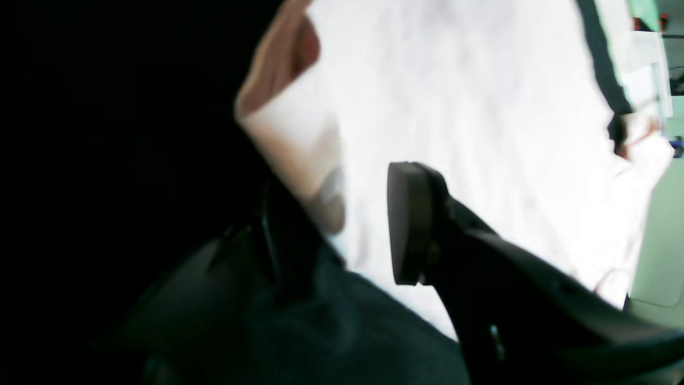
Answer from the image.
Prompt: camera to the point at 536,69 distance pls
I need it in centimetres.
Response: 25.7 centimetres

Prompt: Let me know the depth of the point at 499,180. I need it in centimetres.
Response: 23.1 centimetres

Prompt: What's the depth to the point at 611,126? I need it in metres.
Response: 0.402 metres

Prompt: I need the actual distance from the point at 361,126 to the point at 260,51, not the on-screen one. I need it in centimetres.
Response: 5.7 centimetres

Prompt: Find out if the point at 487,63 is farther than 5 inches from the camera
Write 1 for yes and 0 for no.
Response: 1

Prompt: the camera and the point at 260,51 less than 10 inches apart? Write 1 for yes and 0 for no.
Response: 1

